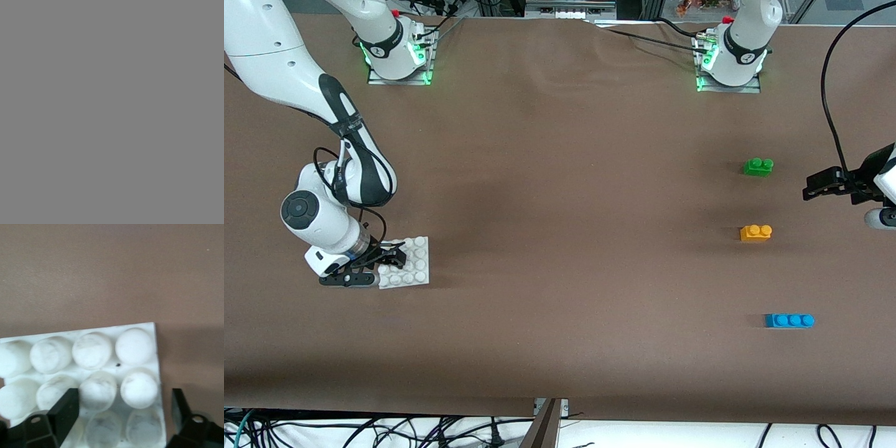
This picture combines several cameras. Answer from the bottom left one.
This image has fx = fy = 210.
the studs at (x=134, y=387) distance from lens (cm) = 15.4
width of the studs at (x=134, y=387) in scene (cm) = 2.8
